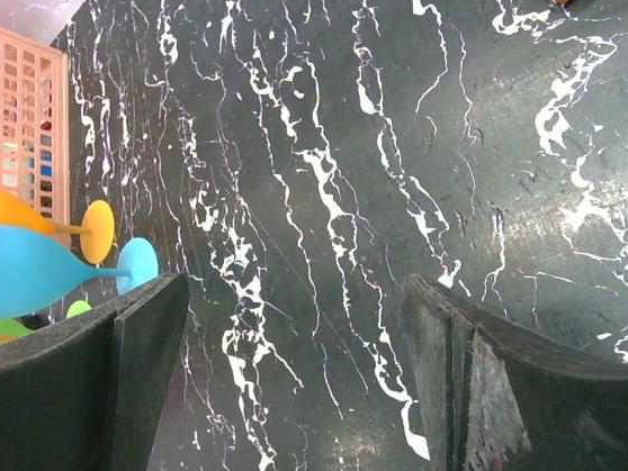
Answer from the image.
viewer distance to the spot at x=114, y=317 = 99 mm.
Euclidean distance the spot at x=521, y=297 to the spot at x=297, y=52 = 252 mm.
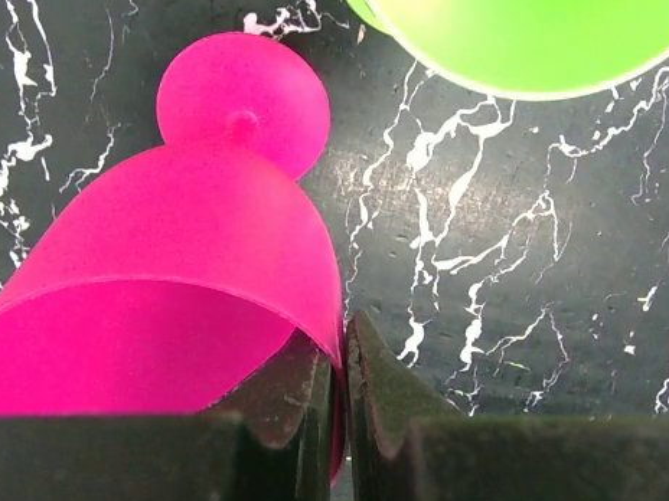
viewer distance to the spot at x=313, y=331 = 106 mm.
Euclidean distance the spot at x=542, y=53 to the spot at x=131, y=500 = 119 mm.
